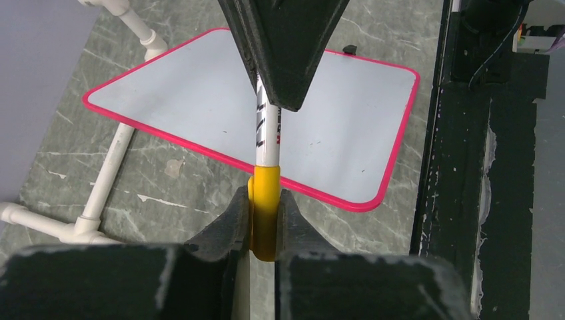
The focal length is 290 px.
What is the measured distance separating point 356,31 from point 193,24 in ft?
1.043

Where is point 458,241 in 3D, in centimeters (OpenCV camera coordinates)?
(21.6, 9.8, 35.0)

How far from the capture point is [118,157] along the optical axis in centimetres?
49.8

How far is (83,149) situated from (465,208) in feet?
2.115

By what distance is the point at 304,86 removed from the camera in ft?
0.363

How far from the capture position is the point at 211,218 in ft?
1.451

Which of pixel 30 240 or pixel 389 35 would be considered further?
pixel 30 240

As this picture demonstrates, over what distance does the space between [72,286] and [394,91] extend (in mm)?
378

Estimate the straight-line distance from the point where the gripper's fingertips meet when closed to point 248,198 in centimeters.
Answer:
2.5

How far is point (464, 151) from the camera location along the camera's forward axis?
0.377 metres

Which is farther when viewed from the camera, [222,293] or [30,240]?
[30,240]

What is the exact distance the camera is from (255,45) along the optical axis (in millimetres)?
103

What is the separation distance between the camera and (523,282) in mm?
321

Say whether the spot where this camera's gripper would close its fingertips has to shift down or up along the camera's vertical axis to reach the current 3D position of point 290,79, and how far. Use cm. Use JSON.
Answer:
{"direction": "up", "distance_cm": 4.8}

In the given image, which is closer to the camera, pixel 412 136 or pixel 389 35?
pixel 412 136

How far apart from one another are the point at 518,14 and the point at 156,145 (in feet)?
1.835

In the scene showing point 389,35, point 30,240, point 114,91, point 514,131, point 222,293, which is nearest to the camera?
point 222,293

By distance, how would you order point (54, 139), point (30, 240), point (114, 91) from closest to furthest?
1. point (114, 91)
2. point (30, 240)
3. point (54, 139)

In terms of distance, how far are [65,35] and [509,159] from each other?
2.673 ft

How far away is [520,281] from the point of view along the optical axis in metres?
0.322

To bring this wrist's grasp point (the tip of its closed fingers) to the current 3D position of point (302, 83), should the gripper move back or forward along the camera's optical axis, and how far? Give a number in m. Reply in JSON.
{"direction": "back", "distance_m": 0.040}

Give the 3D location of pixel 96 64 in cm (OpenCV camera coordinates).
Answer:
(-39.2, -20.7, 60.3)

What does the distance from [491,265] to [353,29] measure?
38.8 cm

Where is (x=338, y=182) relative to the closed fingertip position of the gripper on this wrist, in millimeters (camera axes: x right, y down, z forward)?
(54, 0, 95)

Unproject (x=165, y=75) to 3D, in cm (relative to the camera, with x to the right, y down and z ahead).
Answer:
(-15.1, -11.3, 37.3)

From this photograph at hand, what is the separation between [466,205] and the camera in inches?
14.11

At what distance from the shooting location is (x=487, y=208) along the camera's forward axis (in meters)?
0.349
